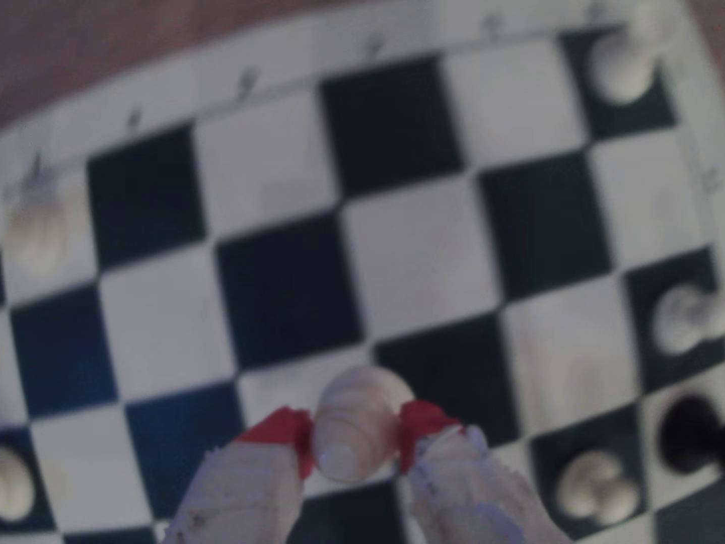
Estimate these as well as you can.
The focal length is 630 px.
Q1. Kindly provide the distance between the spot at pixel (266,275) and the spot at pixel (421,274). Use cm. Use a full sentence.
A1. Between the spot at pixel (266,275) and the spot at pixel (421,274), the distance is 4.2 centimetres.

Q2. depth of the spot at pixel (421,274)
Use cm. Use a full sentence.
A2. The range from the camera to the spot at pixel (421,274) is 16.8 centimetres.

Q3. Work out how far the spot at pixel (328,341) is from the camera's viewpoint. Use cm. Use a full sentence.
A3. As far as I can tell, the spot at pixel (328,341) is 16.8 centimetres from the camera.

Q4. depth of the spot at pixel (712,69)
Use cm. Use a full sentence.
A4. The distance from the camera to the spot at pixel (712,69) comes out to 17.0 centimetres.

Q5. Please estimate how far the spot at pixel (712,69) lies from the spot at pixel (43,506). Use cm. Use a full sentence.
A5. Between the spot at pixel (712,69) and the spot at pixel (43,506), the distance is 27.0 centimetres.

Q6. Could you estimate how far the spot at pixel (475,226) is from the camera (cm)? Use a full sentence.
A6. Relative to the camera, the spot at pixel (475,226) sits at a depth of 16.9 centimetres.

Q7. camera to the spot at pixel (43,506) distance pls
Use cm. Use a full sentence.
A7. The camera sees the spot at pixel (43,506) at a depth of 16.5 centimetres.

